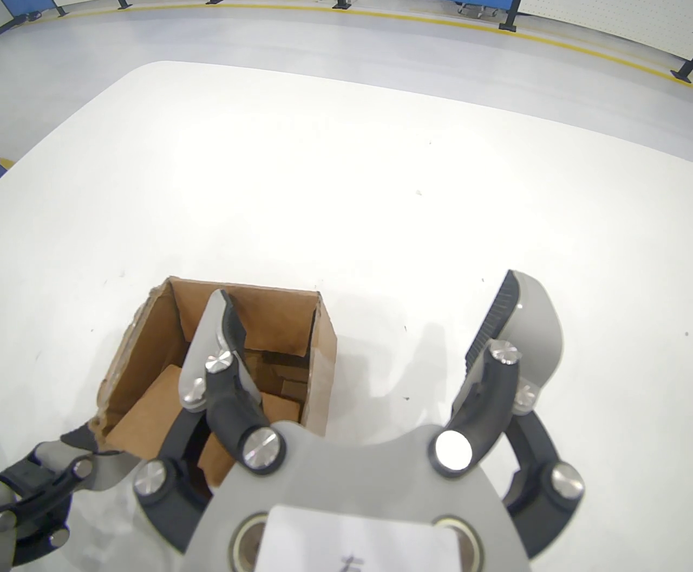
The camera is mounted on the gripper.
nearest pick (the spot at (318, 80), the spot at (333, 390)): the spot at (333, 390)
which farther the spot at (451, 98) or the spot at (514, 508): the spot at (451, 98)
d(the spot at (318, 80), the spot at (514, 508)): 18.4 inches
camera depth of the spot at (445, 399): 6.7 inches
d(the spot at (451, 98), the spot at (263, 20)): 80.9 inches
